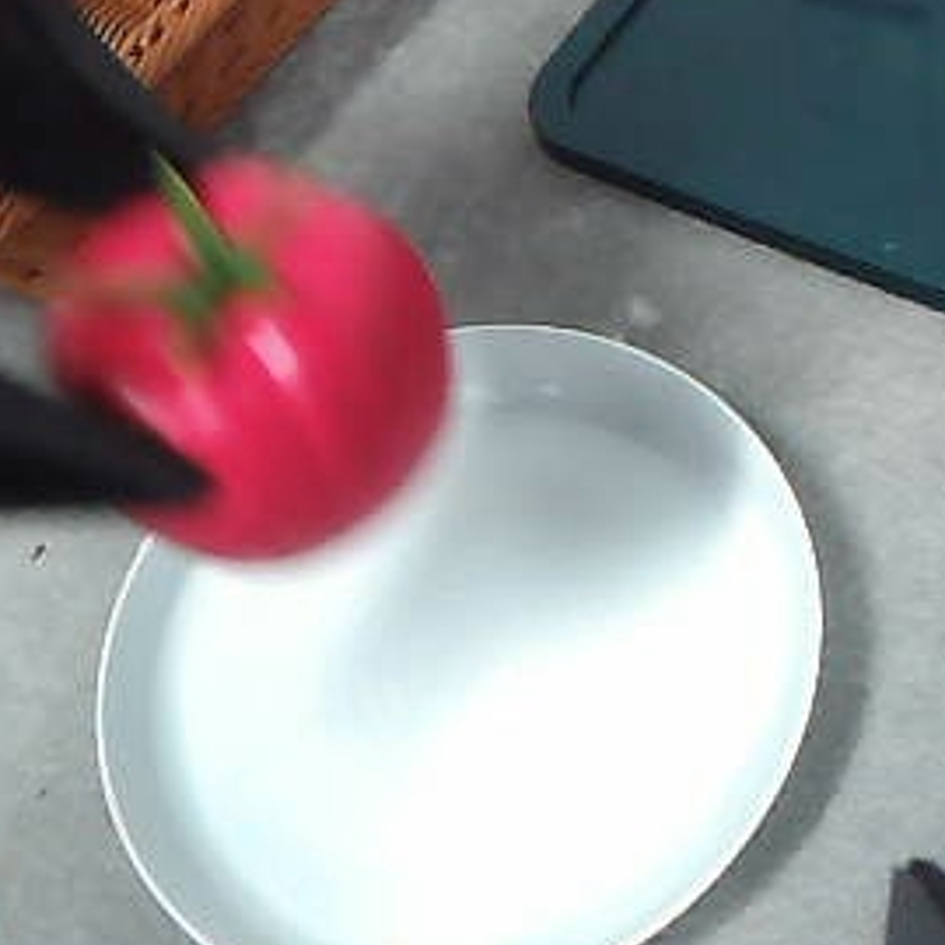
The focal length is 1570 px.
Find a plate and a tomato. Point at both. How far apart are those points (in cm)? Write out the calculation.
Plate: pixel (481, 719), depth ≈ 38.9 cm
Tomato: pixel (271, 369), depth ≈ 26.0 cm
Difference in the image plane ≈ 8.2 cm
Depth difference = 38.9 − 26.0 = 12.9 cm
Total distance = √(difference in the image plane² + depth difference²) = √(8.2² + 12.9²) = 15.3 cm
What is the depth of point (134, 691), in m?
0.413
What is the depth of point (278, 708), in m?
0.407
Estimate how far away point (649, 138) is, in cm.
46.2
